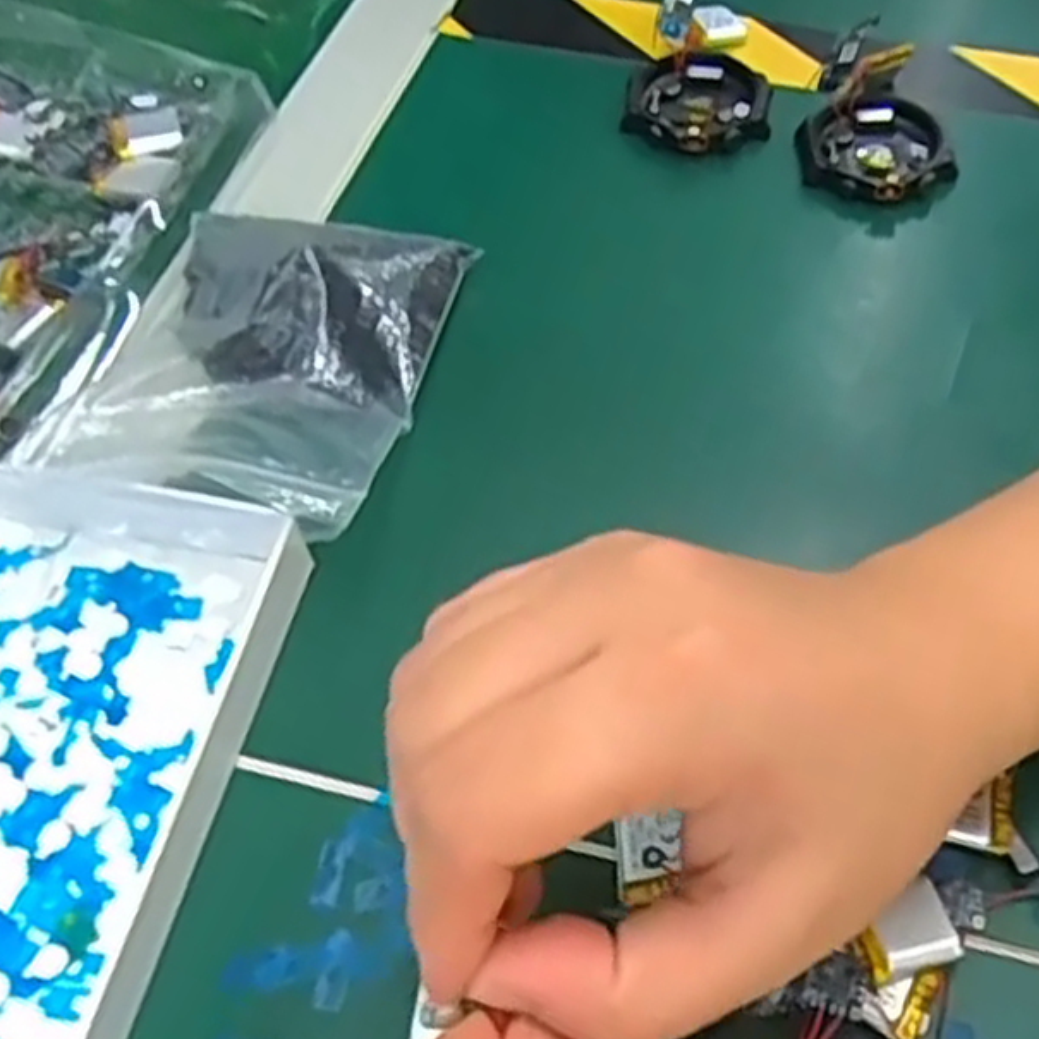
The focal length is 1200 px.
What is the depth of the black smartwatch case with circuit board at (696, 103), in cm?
44.9
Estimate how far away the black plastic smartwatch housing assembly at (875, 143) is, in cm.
43.1
